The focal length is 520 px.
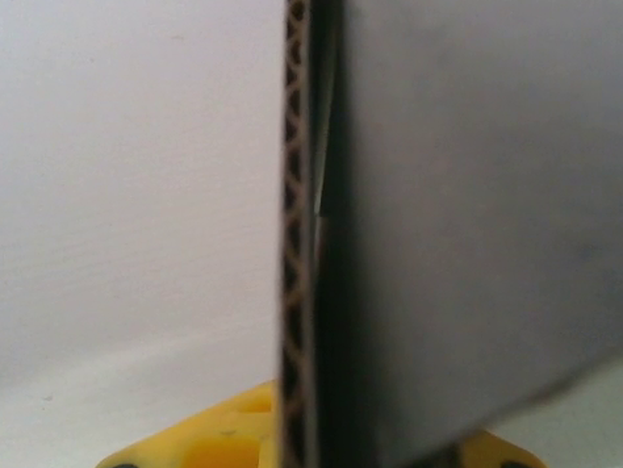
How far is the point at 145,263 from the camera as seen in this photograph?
182mm

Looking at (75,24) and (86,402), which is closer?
(86,402)

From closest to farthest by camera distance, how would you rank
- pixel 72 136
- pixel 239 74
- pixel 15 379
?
1. pixel 15 379
2. pixel 72 136
3. pixel 239 74

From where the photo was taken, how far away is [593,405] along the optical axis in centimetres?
20.7

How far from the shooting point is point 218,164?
196 mm

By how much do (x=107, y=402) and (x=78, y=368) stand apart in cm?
1.5

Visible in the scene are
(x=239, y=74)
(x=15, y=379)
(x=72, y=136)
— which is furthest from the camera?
(x=239, y=74)

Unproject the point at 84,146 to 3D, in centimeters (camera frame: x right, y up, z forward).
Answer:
(-8.3, 3.2, 18.7)

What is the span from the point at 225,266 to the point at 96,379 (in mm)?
57

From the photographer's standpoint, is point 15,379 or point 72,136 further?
point 72,136

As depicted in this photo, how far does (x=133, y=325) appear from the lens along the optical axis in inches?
6.94

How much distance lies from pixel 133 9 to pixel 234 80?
0.050m

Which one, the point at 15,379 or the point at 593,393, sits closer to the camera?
the point at 15,379

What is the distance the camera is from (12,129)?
0.182 m

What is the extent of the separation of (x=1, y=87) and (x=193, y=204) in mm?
83

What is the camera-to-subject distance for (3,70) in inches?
7.34

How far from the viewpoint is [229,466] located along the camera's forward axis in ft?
0.237

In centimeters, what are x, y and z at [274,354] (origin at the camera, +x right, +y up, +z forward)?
(-1.3, -4.3, 18.4)

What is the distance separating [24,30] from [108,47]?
3.1 cm

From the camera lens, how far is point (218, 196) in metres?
0.193

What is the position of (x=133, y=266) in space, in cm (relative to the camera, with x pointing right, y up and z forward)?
(-6.3, -1.1, 18.1)

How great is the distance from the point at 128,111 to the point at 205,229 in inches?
2.15

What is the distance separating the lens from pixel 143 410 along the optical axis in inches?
6.73
